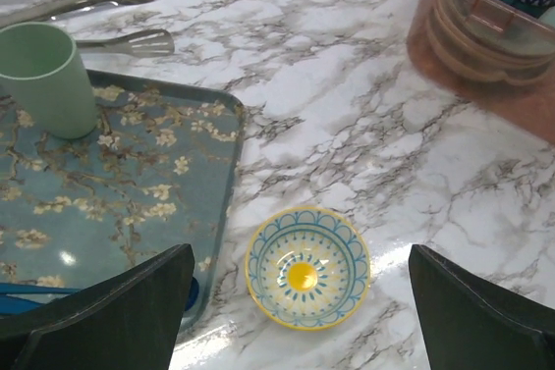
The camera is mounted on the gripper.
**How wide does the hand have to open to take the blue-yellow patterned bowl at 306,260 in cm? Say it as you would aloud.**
Twelve centimetres

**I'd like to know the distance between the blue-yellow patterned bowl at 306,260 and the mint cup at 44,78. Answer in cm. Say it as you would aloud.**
Thirty-one centimetres

